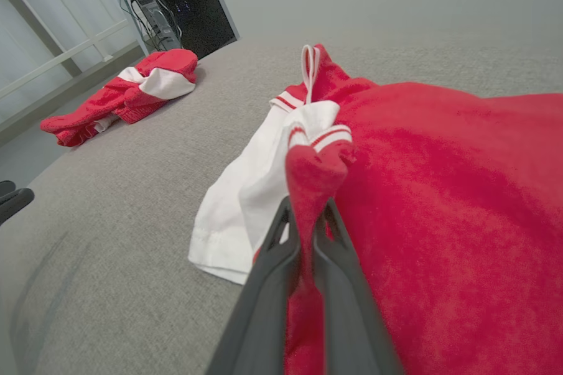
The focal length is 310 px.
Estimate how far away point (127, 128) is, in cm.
36.9
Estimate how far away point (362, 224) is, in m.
0.119
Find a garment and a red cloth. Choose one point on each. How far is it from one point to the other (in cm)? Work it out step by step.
Garment: at (154, 81), depth ≈ 34.5 cm
Red cloth: at (519, 198), depth ≈ 9.9 cm
Offset in the image plane ≈ 26.3 cm
Depth offset = 34.5 - 9.9 = 24.6 cm
Distance = sqrt(offset in the image plane^2 + depth offset^2) = sqrt(26.3^2 + 24.6^2) = 36.0 cm
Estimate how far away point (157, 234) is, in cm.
20.2
